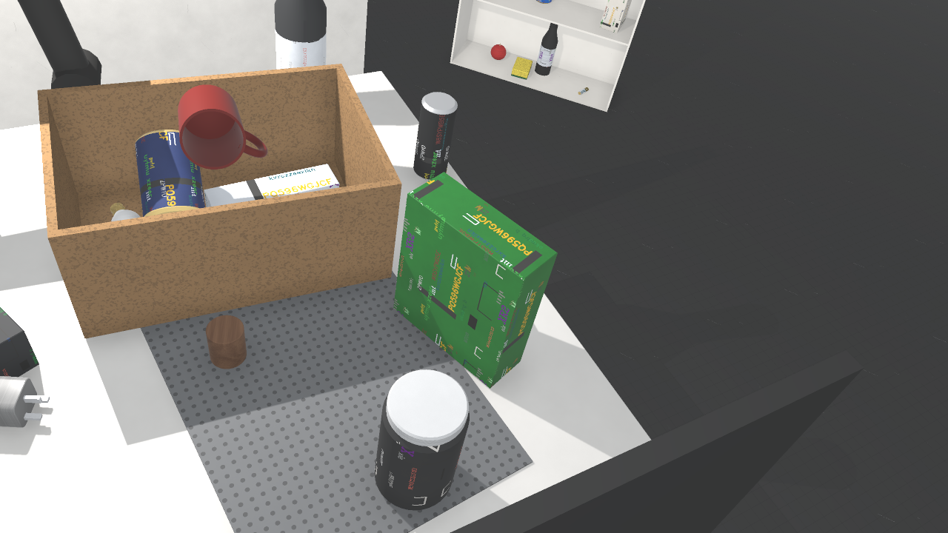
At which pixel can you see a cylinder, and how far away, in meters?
[226, 341], 0.847 meters

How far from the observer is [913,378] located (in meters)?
2.13

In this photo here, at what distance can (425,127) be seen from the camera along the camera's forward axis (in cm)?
110.1

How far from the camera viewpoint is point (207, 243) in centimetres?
84.5

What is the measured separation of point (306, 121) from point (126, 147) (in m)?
0.24

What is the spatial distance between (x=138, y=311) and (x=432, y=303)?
0.35 metres

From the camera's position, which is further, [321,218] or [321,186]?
[321,186]

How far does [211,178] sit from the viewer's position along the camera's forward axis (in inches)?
42.99

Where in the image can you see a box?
[469, 277]

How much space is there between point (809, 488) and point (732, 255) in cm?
79.2

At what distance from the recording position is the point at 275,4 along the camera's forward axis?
1.09 m

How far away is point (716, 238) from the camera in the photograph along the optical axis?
7.927 feet

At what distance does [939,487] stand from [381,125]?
1.69 meters

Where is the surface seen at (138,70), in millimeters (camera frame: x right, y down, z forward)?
(-560, -327, 1245)

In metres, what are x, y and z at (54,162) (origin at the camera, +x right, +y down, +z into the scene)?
(-0.477, -0.118, 0.847)

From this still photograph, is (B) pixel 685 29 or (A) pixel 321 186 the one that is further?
(B) pixel 685 29

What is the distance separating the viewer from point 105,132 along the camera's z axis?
3.196ft

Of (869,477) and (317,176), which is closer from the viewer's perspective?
(317,176)

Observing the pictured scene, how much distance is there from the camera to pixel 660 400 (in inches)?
76.41
